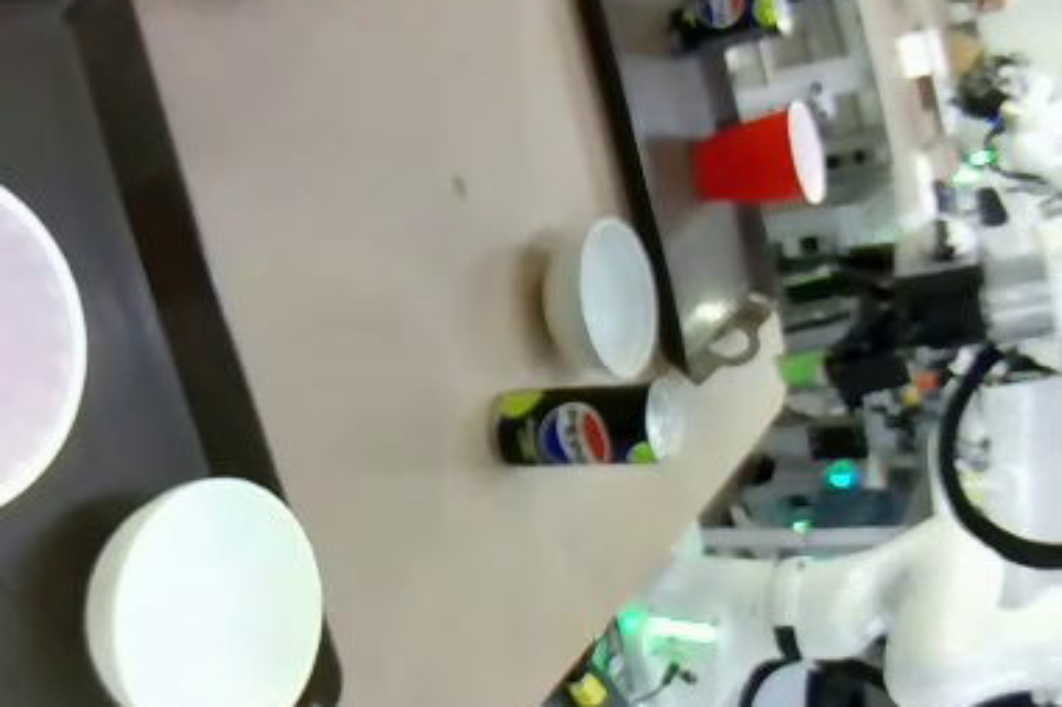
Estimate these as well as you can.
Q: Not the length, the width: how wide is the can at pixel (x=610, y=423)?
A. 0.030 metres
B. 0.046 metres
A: B.
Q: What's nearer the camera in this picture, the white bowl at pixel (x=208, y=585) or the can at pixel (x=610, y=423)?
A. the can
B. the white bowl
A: B.
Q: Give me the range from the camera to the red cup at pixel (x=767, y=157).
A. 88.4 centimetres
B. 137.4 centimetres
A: A.
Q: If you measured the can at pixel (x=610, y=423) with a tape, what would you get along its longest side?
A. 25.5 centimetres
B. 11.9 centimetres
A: B.
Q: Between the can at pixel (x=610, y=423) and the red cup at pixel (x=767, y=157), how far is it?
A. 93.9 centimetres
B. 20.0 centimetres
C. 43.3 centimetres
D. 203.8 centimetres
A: C.
